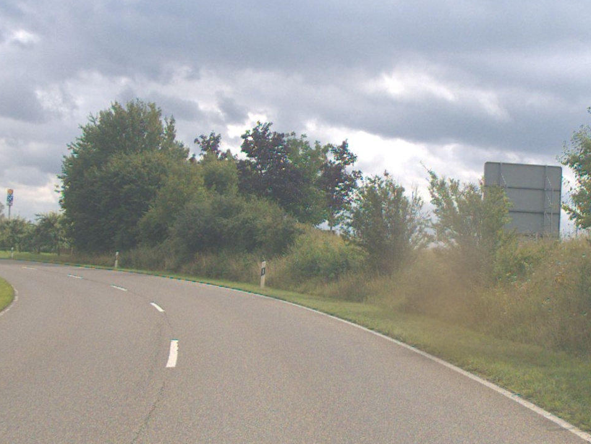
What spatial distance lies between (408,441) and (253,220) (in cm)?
4103

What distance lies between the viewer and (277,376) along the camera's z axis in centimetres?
1232

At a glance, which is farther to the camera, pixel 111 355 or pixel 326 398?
pixel 111 355

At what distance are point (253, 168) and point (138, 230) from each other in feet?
31.2

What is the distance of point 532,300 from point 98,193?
56019 millimetres

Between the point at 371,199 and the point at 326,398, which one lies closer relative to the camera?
the point at 326,398

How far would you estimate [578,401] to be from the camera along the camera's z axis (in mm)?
9805

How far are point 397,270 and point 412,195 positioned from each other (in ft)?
8.23

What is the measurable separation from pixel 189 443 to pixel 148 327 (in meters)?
12.3

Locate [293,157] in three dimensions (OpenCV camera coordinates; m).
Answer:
(-0.14, -4.50, 73.58)

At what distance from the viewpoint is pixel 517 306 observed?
19.7 meters

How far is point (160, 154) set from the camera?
72.7 m

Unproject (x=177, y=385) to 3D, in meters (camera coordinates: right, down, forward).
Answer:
(-1.37, 1.81, 11.61)

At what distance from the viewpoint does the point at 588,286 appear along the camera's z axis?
1921 centimetres

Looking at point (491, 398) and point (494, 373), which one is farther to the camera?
point (494, 373)

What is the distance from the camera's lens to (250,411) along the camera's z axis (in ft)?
31.9

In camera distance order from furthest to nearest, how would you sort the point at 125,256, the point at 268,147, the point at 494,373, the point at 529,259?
the point at 268,147
the point at 125,256
the point at 529,259
the point at 494,373

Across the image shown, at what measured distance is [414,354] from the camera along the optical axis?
48.6ft

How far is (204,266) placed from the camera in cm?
5026

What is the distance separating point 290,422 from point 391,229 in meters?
23.9

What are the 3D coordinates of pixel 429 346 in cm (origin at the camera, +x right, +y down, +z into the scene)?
(211, 186, 1557)

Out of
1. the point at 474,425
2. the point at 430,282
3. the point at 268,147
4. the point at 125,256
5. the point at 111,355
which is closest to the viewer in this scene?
the point at 474,425

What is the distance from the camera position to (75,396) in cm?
1084
